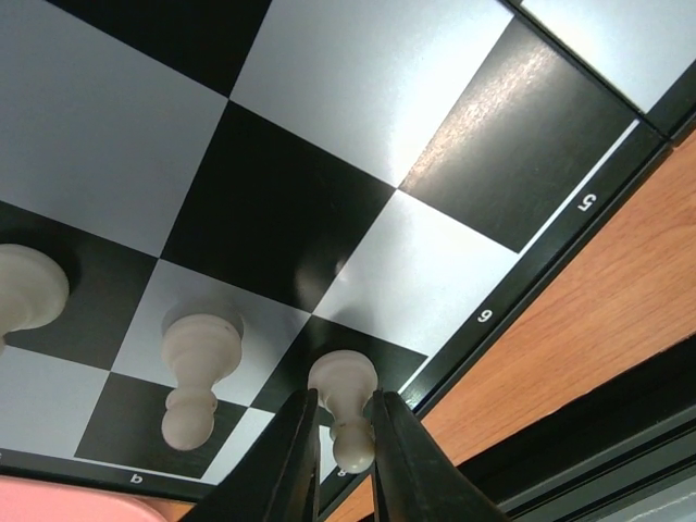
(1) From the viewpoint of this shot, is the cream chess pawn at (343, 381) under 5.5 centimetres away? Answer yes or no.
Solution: No
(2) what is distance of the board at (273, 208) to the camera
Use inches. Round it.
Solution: In camera coordinates, the board at (273, 208) has a depth of 3 inches.
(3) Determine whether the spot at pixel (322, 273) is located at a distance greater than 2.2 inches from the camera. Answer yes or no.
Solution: Yes
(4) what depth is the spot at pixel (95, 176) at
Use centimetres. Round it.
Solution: The spot at pixel (95, 176) has a depth from the camera of 7 centimetres.
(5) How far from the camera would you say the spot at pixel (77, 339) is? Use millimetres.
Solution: The spot at pixel (77, 339) lies at roughly 83 millimetres from the camera.
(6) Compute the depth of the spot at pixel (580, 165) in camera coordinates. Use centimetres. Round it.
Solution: In camera coordinates, the spot at pixel (580, 165) has a depth of 8 centimetres.
